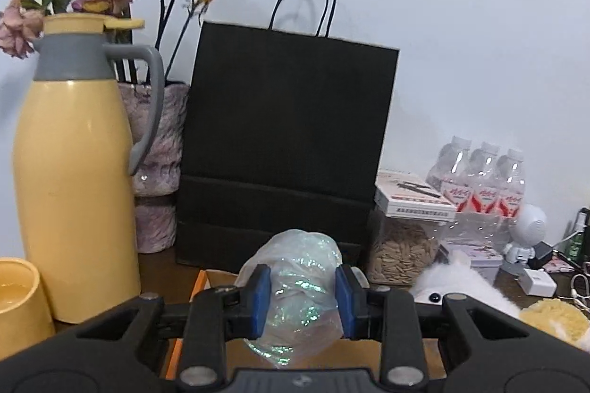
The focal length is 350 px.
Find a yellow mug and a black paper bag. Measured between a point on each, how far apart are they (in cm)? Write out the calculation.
Yellow mug: pixel (12, 308), depth ≈ 20.4 cm
Black paper bag: pixel (285, 125), depth ≈ 43.0 cm
Difference in the image plane ≈ 28.3 cm
Depth difference = 43.0 − 20.4 = 22.6 cm
Total distance = √(difference in the image plane² + depth difference²) = √(28.3² + 22.6²) = 36.2 cm
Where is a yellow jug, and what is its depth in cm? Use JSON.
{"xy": [78, 159], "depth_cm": 26.6}
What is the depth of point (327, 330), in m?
0.14
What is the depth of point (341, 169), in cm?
44.3
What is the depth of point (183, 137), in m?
0.43
